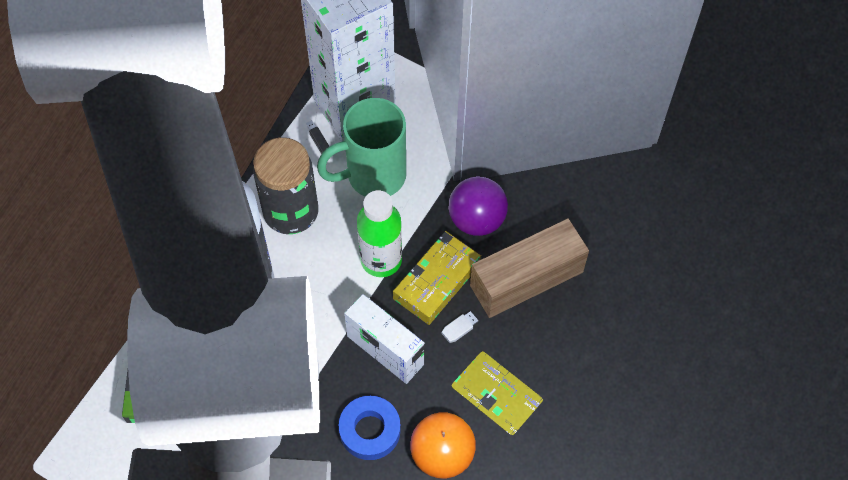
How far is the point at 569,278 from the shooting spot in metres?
1.423

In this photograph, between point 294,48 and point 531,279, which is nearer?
point 531,279

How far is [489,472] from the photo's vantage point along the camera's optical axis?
132.5cm

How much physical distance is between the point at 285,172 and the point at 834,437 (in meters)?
0.647

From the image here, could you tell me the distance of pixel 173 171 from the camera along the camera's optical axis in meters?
0.674

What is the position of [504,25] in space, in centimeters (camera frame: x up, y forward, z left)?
(20.6, 121.4, -7.7)

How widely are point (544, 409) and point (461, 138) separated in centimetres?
30.9

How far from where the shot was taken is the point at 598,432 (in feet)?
4.413

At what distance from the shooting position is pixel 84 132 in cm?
235.4

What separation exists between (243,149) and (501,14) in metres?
1.214

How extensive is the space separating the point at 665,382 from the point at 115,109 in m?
0.852

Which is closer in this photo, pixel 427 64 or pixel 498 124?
pixel 498 124

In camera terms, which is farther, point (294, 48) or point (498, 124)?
point (294, 48)

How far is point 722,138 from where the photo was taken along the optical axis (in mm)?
1507

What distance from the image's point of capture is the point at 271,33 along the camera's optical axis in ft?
8.056

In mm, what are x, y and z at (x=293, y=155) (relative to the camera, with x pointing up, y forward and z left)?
(90, 1355, 140)

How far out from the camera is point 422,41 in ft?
4.995
